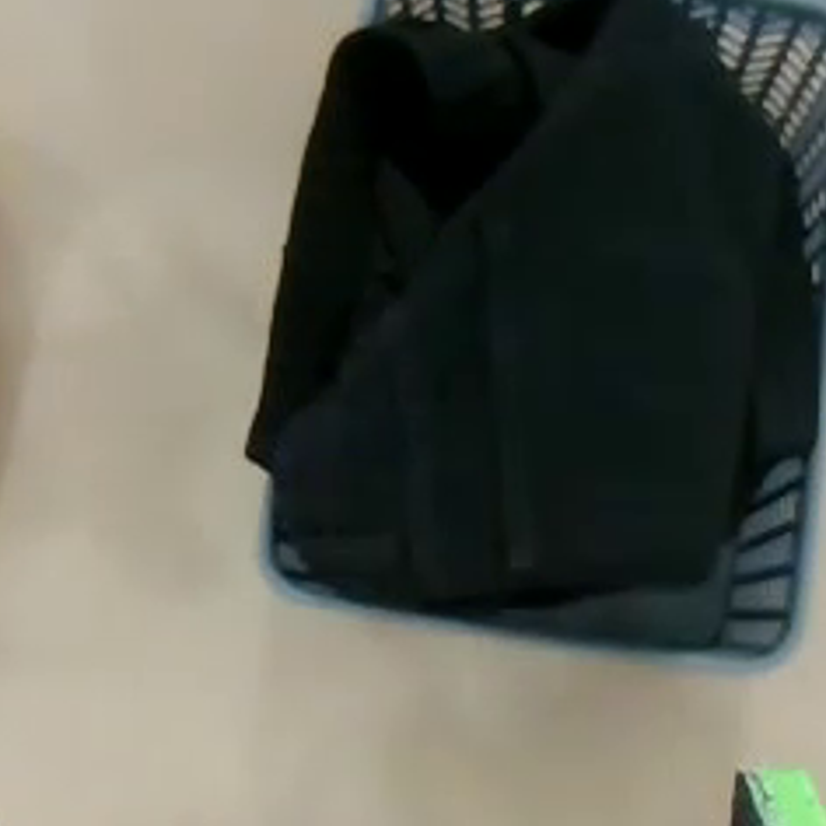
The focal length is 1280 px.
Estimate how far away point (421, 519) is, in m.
0.46
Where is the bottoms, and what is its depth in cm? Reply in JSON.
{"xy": [533, 299], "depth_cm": 44.7}
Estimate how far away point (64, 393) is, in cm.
65.2
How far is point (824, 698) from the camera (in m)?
0.61
